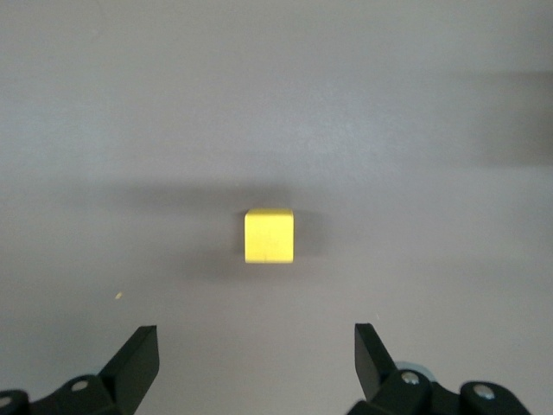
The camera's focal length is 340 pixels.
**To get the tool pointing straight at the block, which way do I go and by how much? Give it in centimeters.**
Right: 0.3 centimeters; up: 1.3 centimeters

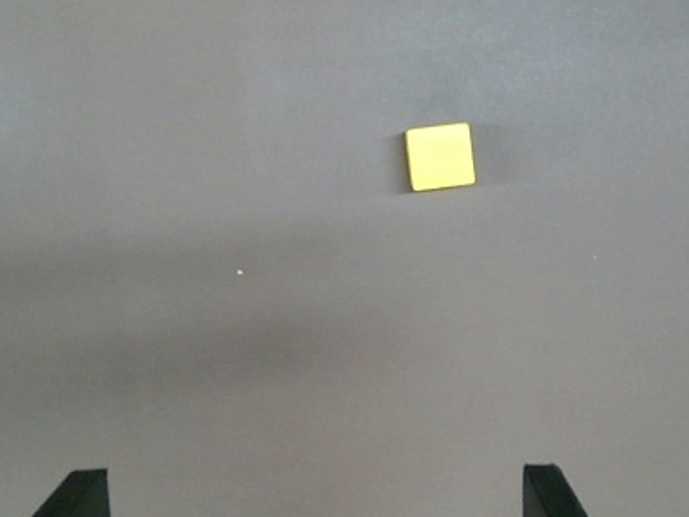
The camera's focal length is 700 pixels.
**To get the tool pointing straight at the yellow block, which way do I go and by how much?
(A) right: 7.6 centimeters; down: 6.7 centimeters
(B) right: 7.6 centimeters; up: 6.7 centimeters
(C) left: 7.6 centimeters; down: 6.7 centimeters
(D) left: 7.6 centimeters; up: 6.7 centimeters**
(B) right: 7.6 centimeters; up: 6.7 centimeters

